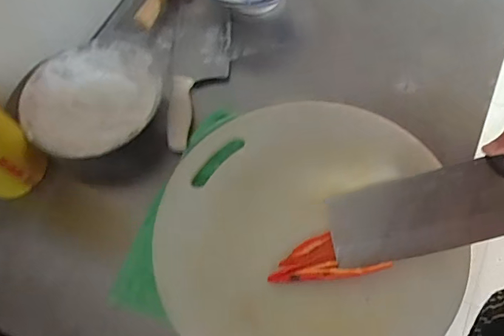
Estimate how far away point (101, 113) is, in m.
0.54
